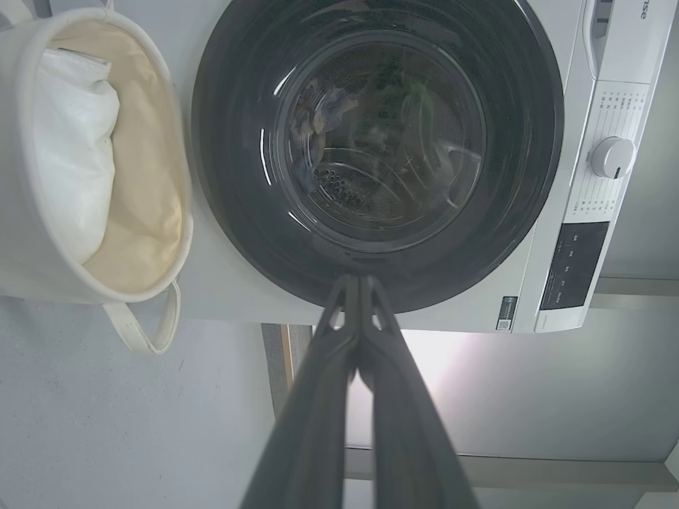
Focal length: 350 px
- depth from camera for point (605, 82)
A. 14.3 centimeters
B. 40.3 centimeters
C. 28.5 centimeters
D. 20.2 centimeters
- B. 40.3 centimeters
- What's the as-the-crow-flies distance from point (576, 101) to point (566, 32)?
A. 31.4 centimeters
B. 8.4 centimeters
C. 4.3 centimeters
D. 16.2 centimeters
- B. 8.4 centimeters
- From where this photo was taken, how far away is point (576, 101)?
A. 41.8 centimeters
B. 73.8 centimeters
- A. 41.8 centimeters
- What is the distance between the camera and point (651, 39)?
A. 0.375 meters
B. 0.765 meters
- A. 0.375 meters
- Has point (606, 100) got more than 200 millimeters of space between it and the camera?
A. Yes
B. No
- A. Yes
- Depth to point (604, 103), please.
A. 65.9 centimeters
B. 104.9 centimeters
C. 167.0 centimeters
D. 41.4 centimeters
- D. 41.4 centimeters
